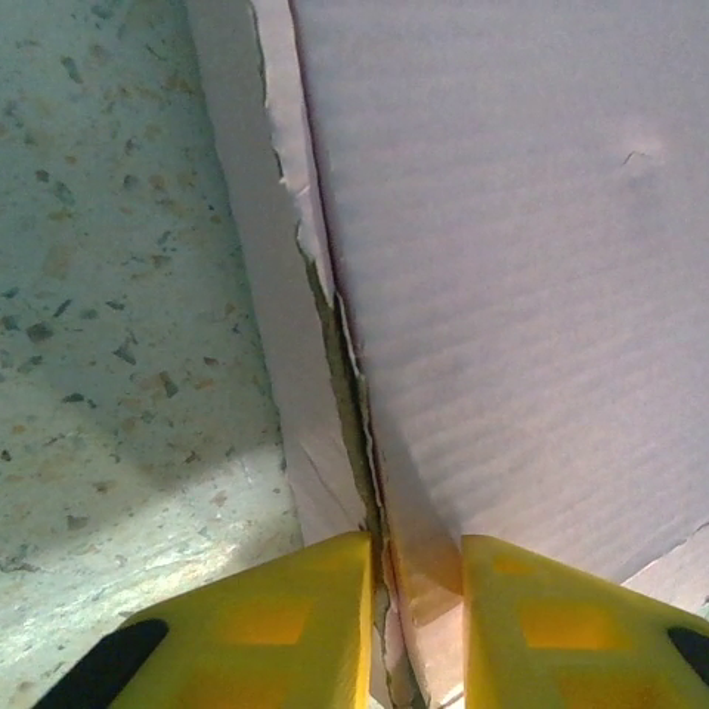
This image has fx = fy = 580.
fingertip distance (the lid at (585,297)): 5.4 centimetres
